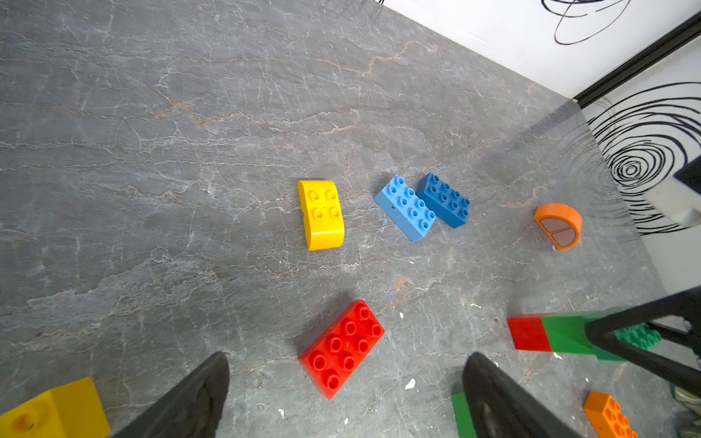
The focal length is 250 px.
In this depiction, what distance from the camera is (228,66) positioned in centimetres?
24.8

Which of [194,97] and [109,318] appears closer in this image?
[109,318]

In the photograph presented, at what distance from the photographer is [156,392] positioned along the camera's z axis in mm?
150

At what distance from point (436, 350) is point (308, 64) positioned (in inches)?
12.93

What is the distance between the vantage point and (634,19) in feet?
1.66

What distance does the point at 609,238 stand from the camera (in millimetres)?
464

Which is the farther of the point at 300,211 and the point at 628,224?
the point at 628,224

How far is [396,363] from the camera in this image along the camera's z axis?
217mm

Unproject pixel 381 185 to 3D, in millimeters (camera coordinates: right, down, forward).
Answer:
(39, -38, 278)

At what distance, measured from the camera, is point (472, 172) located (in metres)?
0.36

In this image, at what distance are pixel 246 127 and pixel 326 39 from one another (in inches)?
7.07

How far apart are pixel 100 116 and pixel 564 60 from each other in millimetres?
840

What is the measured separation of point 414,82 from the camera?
1.215ft

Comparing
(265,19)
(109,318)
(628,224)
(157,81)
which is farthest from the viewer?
(628,224)

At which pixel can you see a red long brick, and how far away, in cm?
(341, 349), 18.4 cm

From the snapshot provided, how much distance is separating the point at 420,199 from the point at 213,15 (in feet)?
0.95

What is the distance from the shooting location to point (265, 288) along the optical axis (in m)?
0.20

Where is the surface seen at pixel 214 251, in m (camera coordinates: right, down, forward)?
(-0.103, 0.021, 0.189)
